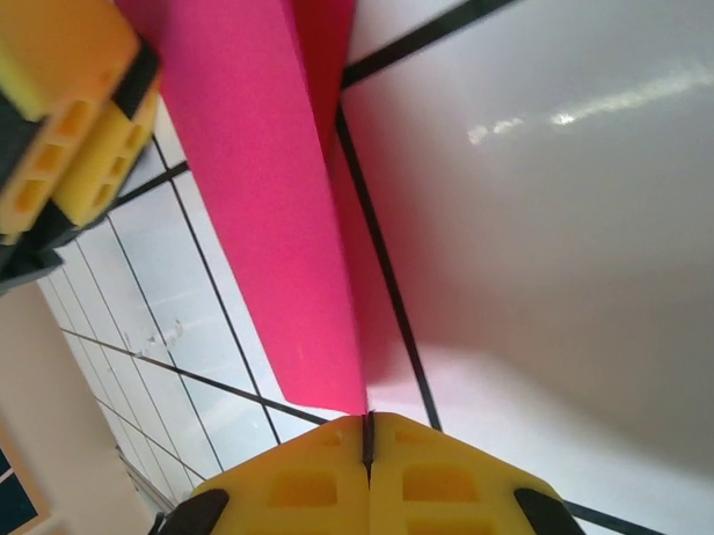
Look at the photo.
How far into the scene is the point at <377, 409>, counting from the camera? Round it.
approximately 5 in

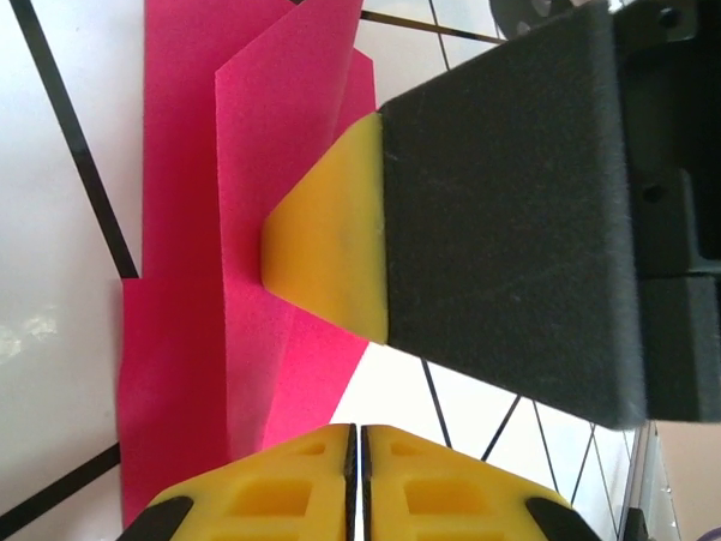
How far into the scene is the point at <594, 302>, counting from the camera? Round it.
approximately 2 in

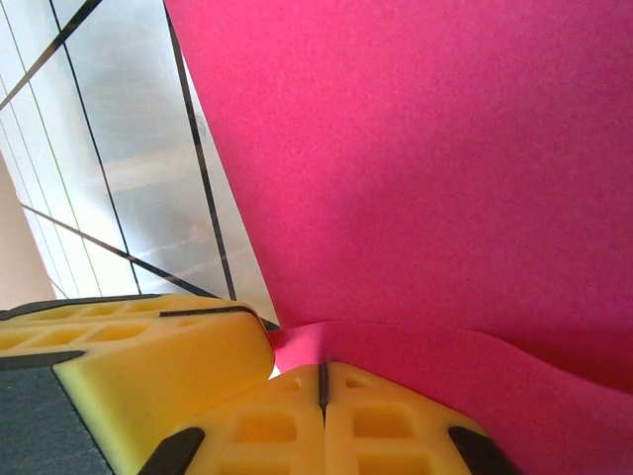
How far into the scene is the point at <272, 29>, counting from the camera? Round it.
approximately 3 in

